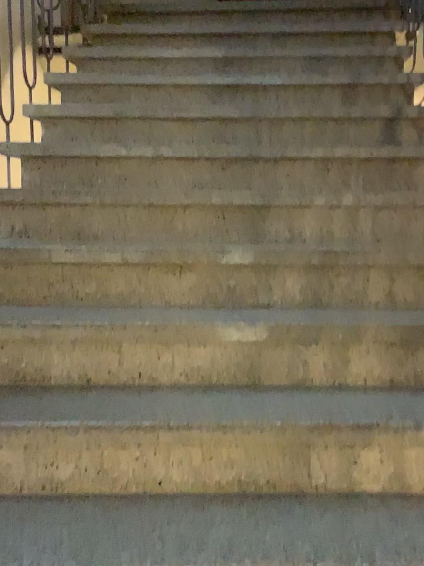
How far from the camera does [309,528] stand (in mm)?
1433

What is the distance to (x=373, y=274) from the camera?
2155 millimetres

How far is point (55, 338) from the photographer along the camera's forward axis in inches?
74.1

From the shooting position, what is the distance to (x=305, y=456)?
1616 mm

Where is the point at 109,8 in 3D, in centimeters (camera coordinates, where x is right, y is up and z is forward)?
(-56, 150, 423)

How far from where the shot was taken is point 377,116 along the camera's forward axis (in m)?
2.98

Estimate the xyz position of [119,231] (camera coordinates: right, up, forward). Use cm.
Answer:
(-29, 16, 237)

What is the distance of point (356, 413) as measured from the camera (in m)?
1.71

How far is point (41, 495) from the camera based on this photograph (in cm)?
162

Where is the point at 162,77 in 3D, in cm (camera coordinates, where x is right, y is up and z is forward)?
(-22, 91, 341)

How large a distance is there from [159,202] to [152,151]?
0.37 m

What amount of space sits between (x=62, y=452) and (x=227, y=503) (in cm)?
37

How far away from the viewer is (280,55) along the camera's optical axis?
3601mm

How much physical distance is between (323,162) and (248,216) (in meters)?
0.37

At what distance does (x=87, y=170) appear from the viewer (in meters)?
2.57

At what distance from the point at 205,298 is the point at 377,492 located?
2.47 ft
